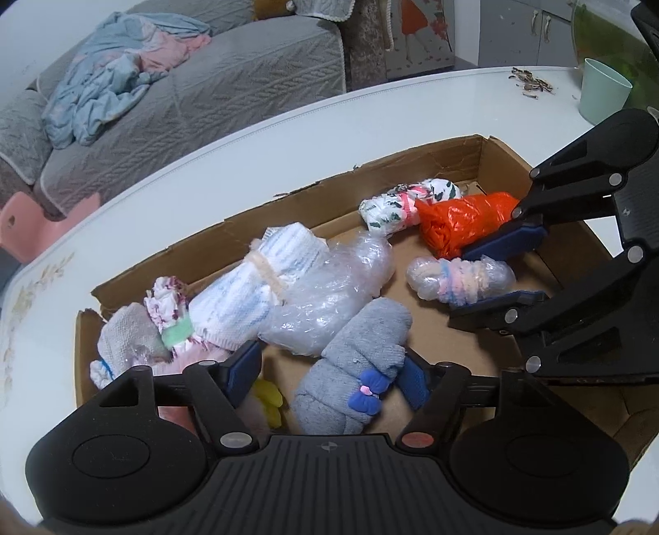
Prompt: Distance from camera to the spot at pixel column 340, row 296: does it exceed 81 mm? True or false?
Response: true

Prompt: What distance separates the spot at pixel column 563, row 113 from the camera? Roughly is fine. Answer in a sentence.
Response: The spot at pixel column 563, row 113 appears at a camera distance of 294 mm.

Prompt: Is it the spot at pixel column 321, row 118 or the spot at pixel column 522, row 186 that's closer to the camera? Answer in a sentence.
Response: The nearer to the camera, of the spot at pixel column 321, row 118 and the spot at pixel column 522, row 186, is the spot at pixel column 522, row 186.

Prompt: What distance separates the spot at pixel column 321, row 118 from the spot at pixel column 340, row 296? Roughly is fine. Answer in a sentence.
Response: A straight line from the spot at pixel column 321, row 118 to the spot at pixel column 340, row 296 would be 247 mm long.

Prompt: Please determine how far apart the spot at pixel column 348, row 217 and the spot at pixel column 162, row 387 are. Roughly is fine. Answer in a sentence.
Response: From the spot at pixel column 348, row 217 to the spot at pixel column 162, row 387 it is 153 mm.

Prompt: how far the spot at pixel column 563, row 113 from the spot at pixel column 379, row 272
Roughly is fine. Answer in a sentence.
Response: Taking depth into account, the spot at pixel column 563, row 113 and the spot at pixel column 379, row 272 are 401 mm apart.

